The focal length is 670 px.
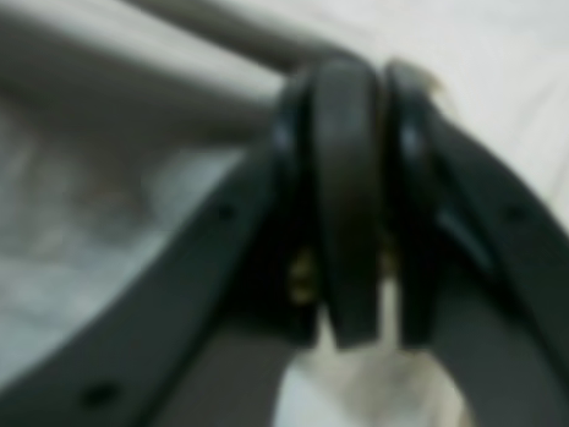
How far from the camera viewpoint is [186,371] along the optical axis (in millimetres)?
64

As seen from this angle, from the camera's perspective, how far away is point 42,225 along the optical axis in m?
0.18

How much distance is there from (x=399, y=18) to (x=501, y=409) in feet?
0.43

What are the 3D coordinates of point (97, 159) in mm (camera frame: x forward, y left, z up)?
(177, 46, 14)

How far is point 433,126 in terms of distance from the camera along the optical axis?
97 mm

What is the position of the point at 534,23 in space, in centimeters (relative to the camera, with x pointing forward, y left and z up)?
(17.9, -7.1, 5.4)

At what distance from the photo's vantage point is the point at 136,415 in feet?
0.19

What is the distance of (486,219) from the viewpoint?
0.08 metres

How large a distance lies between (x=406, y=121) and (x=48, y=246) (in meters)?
0.12

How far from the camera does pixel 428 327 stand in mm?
100

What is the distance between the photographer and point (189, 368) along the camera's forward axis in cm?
6.5

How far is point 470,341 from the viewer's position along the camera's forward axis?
0.08 m

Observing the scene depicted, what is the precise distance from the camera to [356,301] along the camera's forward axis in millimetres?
97

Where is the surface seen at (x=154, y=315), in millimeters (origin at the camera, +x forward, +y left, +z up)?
(71, 13, -10)
